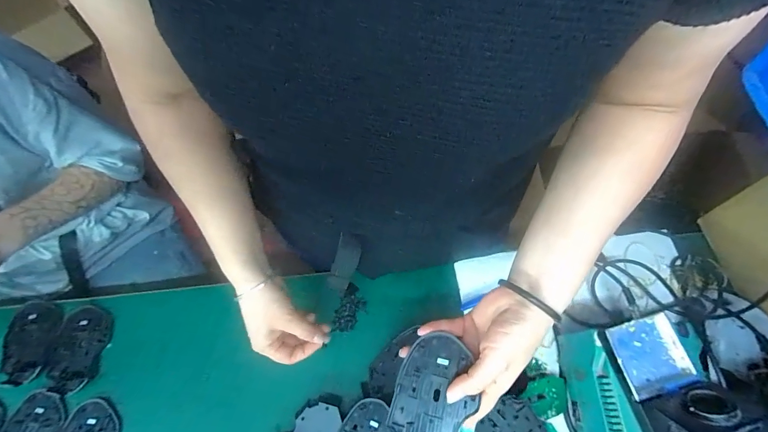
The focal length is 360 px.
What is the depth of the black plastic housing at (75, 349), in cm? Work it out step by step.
Edge pixels: (97, 305), (61, 394)
True size ≈ 13.3 cm
Size in pixels = √((97 - 61)² + (394 - 305)²) = 96 px
Depth = focal length × true size / size in pixels = 360 × 13.3 / 96 = 49.9 cm
